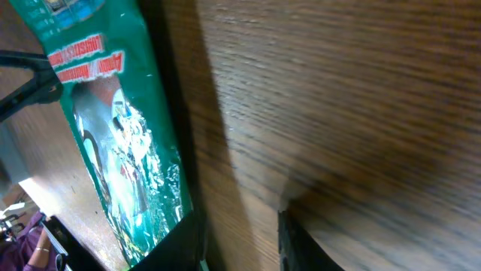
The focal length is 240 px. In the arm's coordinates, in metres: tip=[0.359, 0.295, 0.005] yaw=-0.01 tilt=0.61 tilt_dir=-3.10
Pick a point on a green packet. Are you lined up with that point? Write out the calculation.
Green packet: pixel (91, 31)
Where the gripper would land if it went straight down: (255, 205)
Gap right in the picture: about -0.072 m
Gap up in the picture: about 0.067 m
Picture right, in the arm's axes = (cos(yaw), sin(yaw)) = (cos(-0.01), sin(-0.01)) = (1.000, -0.010)
Picture up, in the arm's axes = (-sin(yaw), cos(yaw)) = (0.010, 1.000)
Move = gap right * picture right + gap up * picture up = -0.072 * (1.000, -0.010) + 0.067 * (0.010, 1.000) = (-0.071, 0.068) m
Target = tip + move = (0.359, 0.295) + (-0.071, 0.068) = (0.288, 0.363) m
Length of the move = sqrt((-0.071)^2 + 0.068^2) = 0.098 m
Lined up (within 0.02 m)? 0.098 >= 0.02, so no
